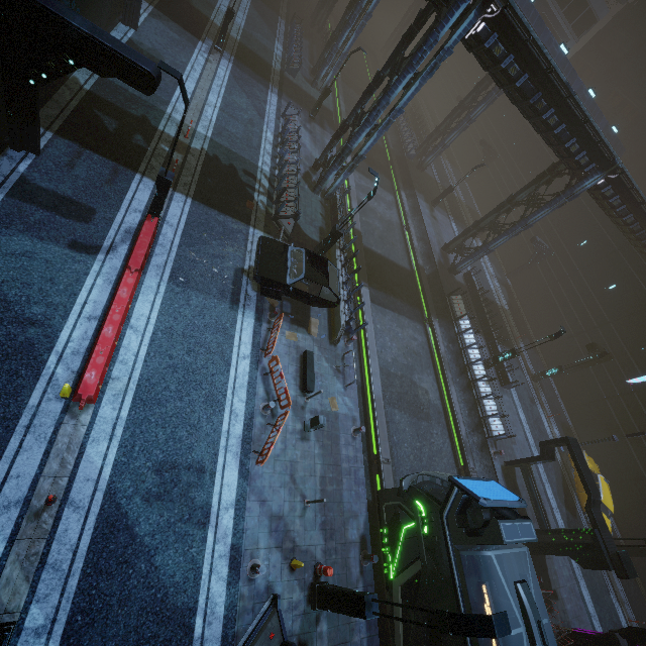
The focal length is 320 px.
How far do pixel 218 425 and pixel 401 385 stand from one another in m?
11.4

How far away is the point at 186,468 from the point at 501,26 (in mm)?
21182

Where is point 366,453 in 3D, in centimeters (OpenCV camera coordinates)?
(203, 605, 1495)

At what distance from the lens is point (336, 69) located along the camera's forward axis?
27734 millimetres

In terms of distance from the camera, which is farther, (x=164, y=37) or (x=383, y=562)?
(x=164, y=37)

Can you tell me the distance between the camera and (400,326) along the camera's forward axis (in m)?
21.5

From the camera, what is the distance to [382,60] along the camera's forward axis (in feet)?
168

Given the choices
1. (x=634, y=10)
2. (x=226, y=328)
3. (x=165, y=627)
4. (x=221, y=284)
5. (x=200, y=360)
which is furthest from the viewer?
(x=634, y=10)

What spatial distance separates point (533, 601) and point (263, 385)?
1018 centimetres

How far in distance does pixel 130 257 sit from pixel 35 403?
4870 millimetres

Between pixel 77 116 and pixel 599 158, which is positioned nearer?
pixel 77 116

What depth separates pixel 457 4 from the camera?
13414 mm

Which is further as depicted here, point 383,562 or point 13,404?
point 383,562

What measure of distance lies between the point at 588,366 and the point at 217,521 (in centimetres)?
3239

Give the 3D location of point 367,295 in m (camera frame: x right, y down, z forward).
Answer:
(2.74, -1.69, 19.69)

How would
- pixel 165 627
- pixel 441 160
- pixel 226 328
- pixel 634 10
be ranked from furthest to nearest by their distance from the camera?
1. pixel 634 10
2. pixel 441 160
3. pixel 226 328
4. pixel 165 627

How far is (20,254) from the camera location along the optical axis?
957cm

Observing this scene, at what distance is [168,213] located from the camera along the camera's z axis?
44.0ft

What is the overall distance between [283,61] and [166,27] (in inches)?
440

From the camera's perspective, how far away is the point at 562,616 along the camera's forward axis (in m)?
16.1

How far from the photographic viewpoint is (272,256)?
1309 centimetres

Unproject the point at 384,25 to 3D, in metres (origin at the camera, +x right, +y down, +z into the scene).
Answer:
(12.80, -62.29, 67.69)

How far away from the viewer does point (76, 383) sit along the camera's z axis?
895cm
